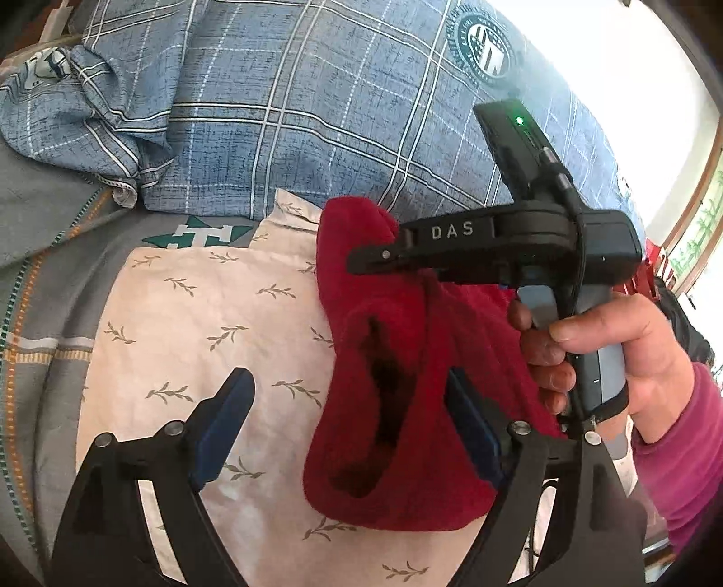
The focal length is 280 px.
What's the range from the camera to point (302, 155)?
24.3 centimetres

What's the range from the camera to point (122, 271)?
15.8 centimetres

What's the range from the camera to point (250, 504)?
9.4 centimetres

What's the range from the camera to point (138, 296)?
14.8 centimetres

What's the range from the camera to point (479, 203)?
33.5 centimetres

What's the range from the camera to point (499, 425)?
7.1 centimetres

